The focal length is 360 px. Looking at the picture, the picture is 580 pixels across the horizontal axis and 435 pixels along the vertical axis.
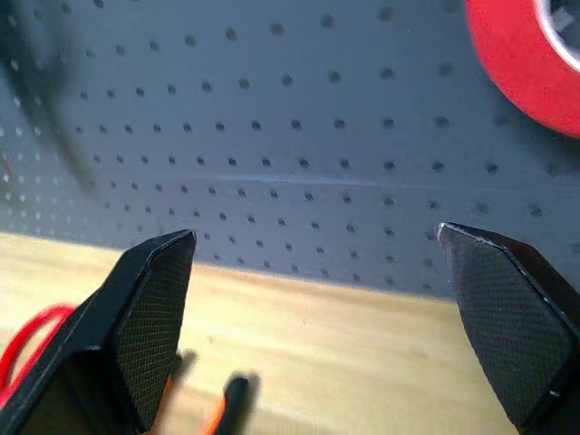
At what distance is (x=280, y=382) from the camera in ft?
0.72

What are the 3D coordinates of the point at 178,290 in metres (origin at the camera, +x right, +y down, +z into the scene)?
(-0.026, 0.018, 0.087)

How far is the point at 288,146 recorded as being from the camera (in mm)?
205

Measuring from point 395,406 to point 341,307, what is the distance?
0.242 ft

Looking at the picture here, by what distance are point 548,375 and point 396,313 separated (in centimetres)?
18.5

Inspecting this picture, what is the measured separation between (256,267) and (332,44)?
185 mm

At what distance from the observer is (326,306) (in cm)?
25.7

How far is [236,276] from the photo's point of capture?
300 millimetres

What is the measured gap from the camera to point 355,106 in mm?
177

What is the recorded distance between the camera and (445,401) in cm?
19.2

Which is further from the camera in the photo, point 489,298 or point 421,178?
point 421,178

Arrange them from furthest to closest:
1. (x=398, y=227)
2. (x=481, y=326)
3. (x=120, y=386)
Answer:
(x=398, y=227) > (x=481, y=326) > (x=120, y=386)

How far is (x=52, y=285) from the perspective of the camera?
341mm

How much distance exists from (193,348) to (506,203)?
21.8 cm

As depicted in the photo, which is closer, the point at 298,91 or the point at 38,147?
the point at 298,91

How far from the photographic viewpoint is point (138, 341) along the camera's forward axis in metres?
0.07

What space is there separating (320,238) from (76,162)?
0.20 metres

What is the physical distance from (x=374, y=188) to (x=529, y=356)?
0.14m

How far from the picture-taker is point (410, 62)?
155 millimetres

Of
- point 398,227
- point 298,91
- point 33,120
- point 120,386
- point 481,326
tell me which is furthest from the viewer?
point 33,120

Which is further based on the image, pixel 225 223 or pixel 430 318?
pixel 225 223

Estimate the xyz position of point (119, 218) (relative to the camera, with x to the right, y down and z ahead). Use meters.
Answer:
(-0.149, 0.002, 0.318)

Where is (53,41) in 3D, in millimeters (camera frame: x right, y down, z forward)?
(-139, -106, 212)
